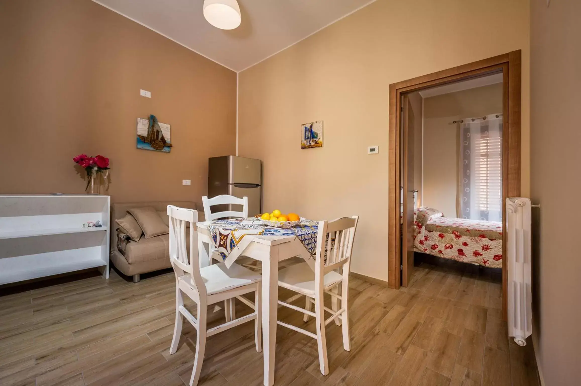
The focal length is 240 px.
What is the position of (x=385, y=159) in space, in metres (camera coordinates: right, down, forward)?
(1.02, -0.36, 2.59)

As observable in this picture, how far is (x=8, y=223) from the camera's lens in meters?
2.38

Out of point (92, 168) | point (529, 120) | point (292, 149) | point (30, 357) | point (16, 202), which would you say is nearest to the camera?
point (30, 357)

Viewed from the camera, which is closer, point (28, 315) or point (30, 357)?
point (30, 357)

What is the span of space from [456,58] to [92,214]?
419 cm

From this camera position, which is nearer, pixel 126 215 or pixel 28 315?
pixel 28 315

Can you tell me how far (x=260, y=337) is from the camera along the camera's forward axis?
5.19 ft

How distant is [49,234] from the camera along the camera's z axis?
243 cm

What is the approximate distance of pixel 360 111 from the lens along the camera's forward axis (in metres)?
2.81

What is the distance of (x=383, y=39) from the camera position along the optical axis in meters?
2.63

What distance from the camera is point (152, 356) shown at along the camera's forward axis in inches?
57.8

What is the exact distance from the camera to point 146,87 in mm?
3293

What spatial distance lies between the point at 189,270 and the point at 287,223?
0.62 metres

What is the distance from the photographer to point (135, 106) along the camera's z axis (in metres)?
3.20

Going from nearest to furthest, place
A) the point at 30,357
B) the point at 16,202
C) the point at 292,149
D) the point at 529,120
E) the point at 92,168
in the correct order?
1. the point at 30,357
2. the point at 529,120
3. the point at 16,202
4. the point at 92,168
5. the point at 292,149

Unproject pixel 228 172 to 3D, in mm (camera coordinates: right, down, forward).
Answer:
(-899, -299, 3516)

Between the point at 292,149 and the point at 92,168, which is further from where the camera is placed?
the point at 292,149

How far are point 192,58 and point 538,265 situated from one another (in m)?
4.60

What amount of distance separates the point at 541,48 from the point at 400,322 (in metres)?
1.98

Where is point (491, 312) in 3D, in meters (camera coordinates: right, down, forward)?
(1.70, 1.01, 2.04)

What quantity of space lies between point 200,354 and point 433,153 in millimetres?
5447

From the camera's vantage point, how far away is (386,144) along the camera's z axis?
258 cm

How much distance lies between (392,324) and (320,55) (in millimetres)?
3184
